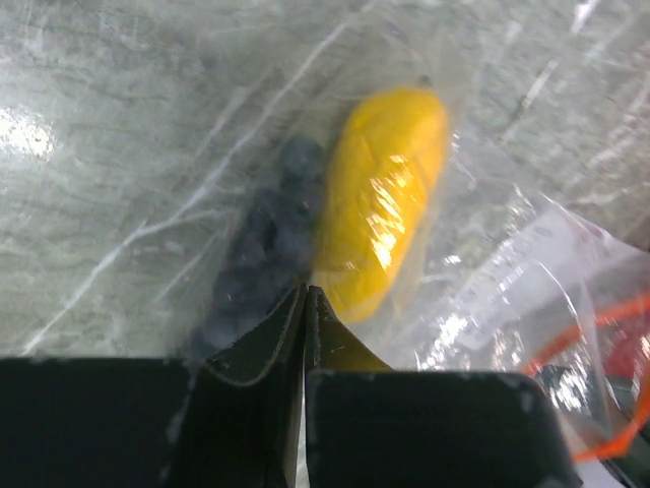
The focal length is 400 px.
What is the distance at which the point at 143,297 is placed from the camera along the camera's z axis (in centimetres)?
18.9

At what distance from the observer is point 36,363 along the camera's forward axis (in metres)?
0.033

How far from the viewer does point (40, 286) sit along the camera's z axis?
0.168 m

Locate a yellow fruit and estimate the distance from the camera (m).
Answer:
[384,193], 0.156 m

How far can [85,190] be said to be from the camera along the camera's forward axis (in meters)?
0.157

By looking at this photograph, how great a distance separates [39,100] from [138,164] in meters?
0.038

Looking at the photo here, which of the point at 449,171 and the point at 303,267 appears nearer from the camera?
the point at 303,267

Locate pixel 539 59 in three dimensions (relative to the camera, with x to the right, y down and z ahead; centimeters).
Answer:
(11.7, -10.1, 21.3)

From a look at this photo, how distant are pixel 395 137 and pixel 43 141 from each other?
0.426 ft

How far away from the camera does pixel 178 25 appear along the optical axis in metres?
0.142

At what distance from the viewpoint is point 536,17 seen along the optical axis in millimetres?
200

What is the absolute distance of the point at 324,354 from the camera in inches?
3.29

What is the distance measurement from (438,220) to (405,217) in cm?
9.0

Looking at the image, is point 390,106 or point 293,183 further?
point 293,183

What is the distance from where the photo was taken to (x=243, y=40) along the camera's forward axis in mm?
153

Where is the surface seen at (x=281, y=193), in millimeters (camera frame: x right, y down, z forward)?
(-20, -25, 191)

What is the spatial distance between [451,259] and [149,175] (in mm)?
190

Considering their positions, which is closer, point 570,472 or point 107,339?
point 570,472
